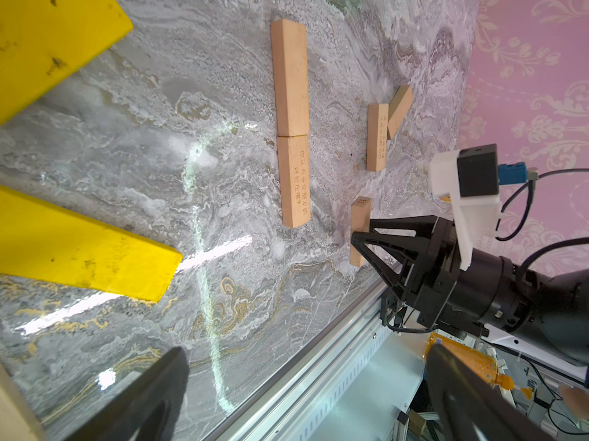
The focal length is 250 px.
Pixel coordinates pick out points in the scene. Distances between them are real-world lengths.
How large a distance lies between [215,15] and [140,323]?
7.42 inches

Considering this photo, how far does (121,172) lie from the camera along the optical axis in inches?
5.53

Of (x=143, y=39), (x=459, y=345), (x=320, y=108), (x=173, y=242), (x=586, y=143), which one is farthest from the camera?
(x=459, y=345)

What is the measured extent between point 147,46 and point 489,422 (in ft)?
0.66

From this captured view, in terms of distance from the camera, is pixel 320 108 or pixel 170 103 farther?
pixel 320 108

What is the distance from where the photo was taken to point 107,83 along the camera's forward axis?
5.04 inches

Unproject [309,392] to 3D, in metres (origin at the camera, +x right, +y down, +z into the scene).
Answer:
(0.021, 0.217, 0.335)

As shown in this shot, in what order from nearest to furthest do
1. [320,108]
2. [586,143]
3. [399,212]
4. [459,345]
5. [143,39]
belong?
[143,39]
[320,108]
[399,212]
[586,143]
[459,345]

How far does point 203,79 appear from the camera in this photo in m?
0.16

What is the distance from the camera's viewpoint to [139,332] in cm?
16.6

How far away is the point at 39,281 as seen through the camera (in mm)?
128

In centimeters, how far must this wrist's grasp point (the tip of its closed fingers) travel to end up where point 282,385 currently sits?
23.4

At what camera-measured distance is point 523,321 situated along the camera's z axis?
7.45 inches

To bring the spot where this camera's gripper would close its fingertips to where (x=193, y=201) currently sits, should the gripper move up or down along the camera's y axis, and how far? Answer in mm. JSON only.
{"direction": "up", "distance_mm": 61}

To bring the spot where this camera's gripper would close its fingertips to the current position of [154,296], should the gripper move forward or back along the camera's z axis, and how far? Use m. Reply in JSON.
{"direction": "forward", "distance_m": 0.057}

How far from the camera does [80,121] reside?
125 mm

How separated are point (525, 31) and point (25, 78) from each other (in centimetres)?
79.0

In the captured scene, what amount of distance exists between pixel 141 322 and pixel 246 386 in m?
0.13

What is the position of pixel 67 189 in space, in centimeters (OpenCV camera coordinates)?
(-11.1, -1.4, 12.7)

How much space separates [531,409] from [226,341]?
0.93 metres

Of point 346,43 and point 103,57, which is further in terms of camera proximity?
point 346,43

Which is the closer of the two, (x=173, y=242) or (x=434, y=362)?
(x=434, y=362)

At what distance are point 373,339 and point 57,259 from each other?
0.46m

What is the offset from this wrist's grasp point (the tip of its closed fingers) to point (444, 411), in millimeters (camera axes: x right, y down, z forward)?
(46, 11, -14)

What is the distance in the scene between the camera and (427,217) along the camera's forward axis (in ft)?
0.85

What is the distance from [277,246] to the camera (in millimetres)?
235

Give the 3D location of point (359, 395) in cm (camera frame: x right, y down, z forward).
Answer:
(12.4, 31.1, 46.9)
